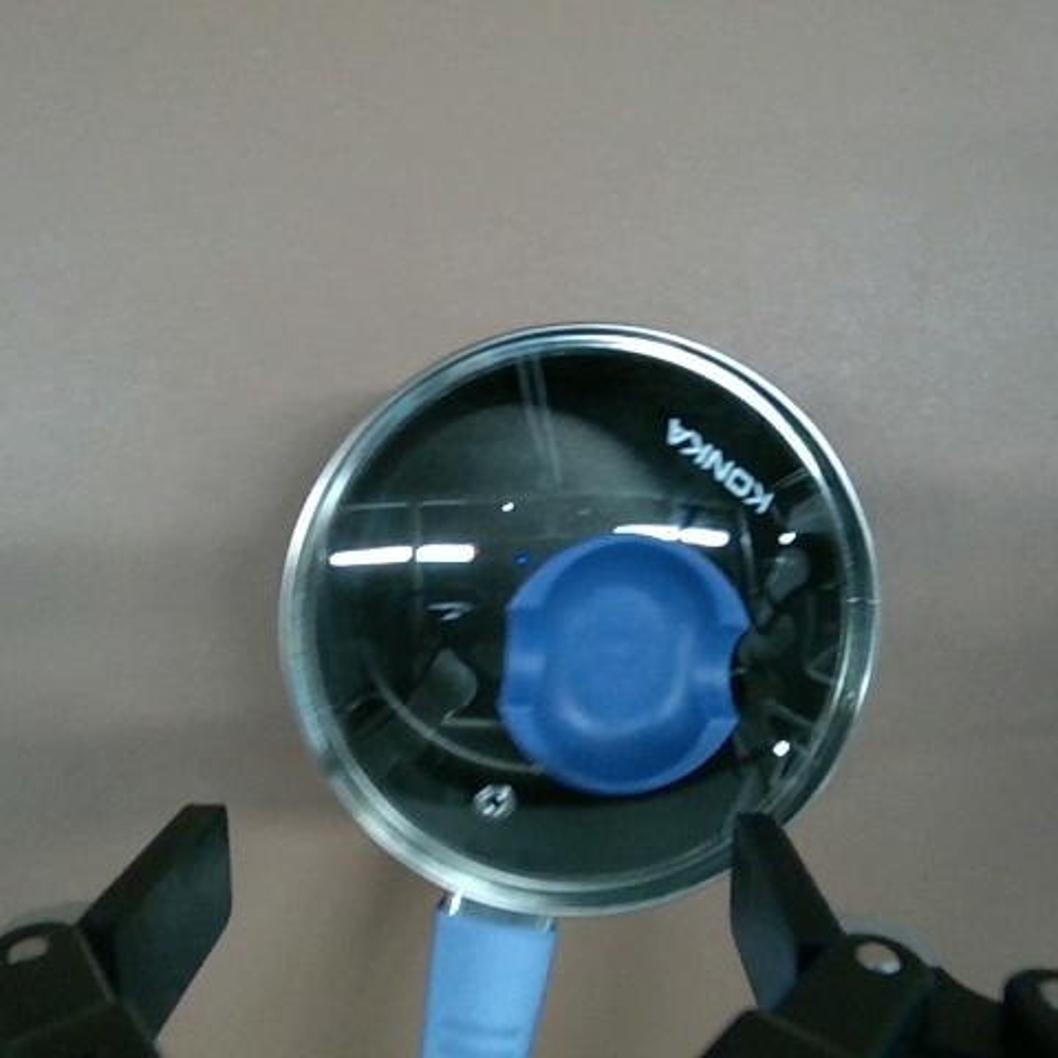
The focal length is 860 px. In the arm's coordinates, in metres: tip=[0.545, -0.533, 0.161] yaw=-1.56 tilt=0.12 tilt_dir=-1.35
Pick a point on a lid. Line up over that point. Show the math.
Lid: at (552, 439)
Spot straight below the gripper: (468, 746)
Error right in the image ≈ 0.026 m
Error up in the image ≈ 0.085 m
Image right, in the arm's axes = (cos(yaw), sin(yaw)) = (cos(-1.56), sin(-1.56)) = (0.011, -1.000)
Image up, in the arm's axes = (-sin(yaw), cos(yaw)) = (1.000, 0.011)
Move = error right × image right + error up × image up = 0.026 × (0.011, -1.000) + 0.085 × (1.000, 0.011) = (0.085, -0.025) m
Goal = tip + move = (0.545, -0.533) + (0.085, -0.025) = (0.630, -0.558) m
Length of the move = √(0.085² + (-0.025)²) = 0.089 m
Lined up already (within 0.02 m)? 0.089 ≥ 0.02, so no
